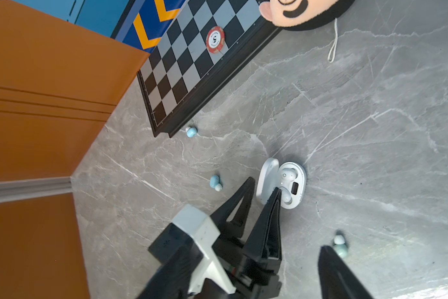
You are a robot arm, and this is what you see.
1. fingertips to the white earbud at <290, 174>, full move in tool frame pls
2.0 in right / 3.5 in down / 6.8 in forward.
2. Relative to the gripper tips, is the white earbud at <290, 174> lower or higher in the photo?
Higher.
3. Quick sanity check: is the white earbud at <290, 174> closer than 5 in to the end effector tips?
No.
